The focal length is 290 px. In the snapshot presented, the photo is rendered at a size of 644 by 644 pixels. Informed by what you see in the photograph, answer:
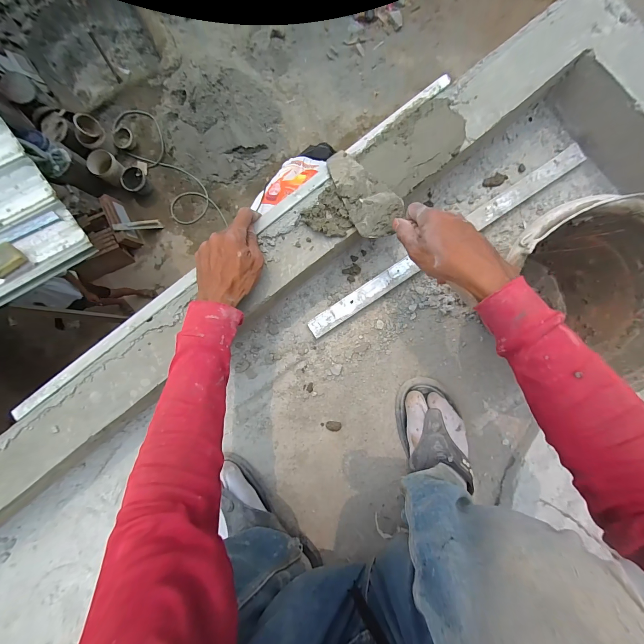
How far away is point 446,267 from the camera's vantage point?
310 mm

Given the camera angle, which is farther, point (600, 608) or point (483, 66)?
point (483, 66)

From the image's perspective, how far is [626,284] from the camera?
43.8cm

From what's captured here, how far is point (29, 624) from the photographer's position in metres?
0.511

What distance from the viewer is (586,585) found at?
13.8cm

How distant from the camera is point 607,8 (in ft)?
1.437

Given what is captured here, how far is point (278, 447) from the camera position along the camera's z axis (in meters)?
0.525

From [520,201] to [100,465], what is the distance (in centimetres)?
86.9

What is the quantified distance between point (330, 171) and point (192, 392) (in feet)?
1.142

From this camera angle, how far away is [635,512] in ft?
0.775

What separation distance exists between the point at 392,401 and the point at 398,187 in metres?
0.359

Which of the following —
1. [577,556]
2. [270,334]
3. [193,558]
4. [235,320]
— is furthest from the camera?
[270,334]

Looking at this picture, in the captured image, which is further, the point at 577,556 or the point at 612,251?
the point at 612,251

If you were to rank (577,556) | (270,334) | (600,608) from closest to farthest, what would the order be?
1. (600,608)
2. (577,556)
3. (270,334)

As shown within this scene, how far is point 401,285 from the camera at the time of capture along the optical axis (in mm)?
537

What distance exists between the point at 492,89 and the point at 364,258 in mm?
309

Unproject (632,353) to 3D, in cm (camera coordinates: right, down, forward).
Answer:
(43.3, 4.4, 41.2)

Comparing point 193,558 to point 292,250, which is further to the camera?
point 292,250

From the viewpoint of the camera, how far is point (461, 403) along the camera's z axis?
539mm

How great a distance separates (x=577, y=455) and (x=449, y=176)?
468 millimetres

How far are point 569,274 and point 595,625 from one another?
52.8 centimetres

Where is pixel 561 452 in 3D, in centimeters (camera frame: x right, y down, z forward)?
(23.4, 12.7, 28.9)

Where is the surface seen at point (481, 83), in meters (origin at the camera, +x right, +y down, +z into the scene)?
(0.239, -0.357, 0.435)
